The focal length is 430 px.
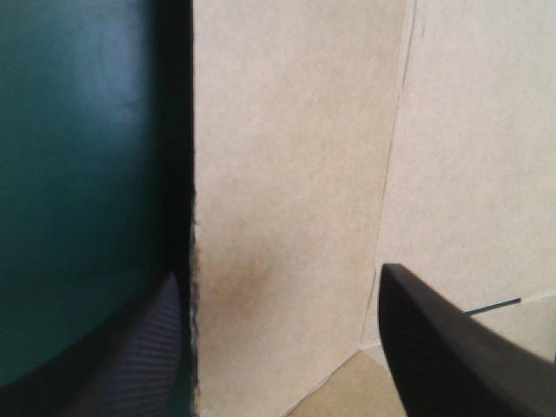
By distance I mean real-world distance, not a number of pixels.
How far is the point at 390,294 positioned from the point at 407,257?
0.114 metres

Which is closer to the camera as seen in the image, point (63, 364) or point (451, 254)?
point (63, 364)

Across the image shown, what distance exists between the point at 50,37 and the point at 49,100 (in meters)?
0.018

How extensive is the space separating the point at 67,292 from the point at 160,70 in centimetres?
7.9

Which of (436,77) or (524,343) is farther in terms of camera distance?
(524,343)

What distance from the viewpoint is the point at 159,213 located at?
0.149 metres

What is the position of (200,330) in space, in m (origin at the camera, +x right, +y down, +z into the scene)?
(-0.024, 0.047, 0.141)

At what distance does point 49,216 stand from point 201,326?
2.32 inches

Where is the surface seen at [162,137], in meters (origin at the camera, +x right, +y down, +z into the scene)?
(-0.037, -0.016, 0.143)

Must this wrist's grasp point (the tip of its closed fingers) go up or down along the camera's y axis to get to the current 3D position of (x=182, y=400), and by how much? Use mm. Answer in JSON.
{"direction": "down", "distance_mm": 54}

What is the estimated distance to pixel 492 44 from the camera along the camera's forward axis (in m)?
0.202

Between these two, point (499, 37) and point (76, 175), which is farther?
point (499, 37)

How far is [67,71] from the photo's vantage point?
5.00 inches

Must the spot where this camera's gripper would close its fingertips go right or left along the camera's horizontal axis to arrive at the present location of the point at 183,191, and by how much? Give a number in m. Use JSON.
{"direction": "left", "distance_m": 0.033}

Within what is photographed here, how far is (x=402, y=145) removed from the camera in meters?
0.194

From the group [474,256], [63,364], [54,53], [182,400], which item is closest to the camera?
[63,364]

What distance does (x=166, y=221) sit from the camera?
5.95 inches

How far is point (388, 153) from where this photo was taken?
19.1 cm

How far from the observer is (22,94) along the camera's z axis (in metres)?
0.123

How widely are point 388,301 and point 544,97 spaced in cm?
18.1

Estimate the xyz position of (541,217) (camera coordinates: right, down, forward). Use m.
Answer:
(0.158, 0.018, 0.256)

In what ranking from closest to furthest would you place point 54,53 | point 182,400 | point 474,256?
point 54,53 < point 182,400 < point 474,256

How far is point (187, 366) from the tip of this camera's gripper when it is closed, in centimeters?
7.3

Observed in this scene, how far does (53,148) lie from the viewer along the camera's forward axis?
0.130 m

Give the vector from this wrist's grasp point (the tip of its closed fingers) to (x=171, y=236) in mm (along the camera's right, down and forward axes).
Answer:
(-38, -14, 33)

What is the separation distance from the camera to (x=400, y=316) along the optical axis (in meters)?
0.101

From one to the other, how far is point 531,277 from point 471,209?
83mm
